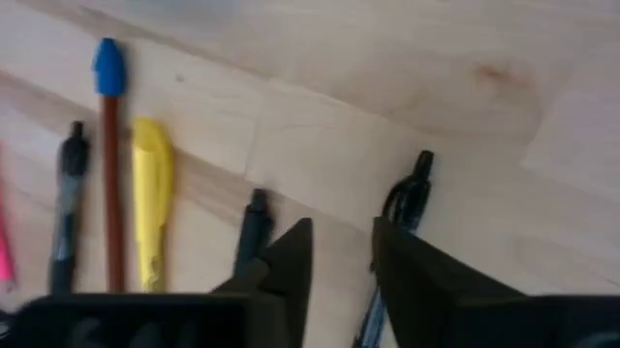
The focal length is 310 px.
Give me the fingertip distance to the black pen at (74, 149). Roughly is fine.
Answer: 15 centimeters.
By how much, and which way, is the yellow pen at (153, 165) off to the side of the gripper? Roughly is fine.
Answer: 8 centimeters left.
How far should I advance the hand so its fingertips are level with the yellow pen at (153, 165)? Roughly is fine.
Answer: 4 centimeters.
